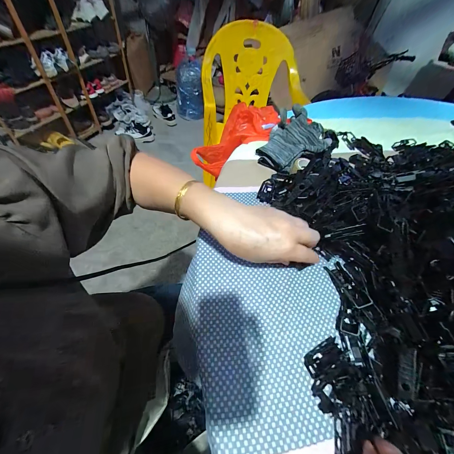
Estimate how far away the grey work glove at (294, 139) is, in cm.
41.0
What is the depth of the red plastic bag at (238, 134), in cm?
46.5
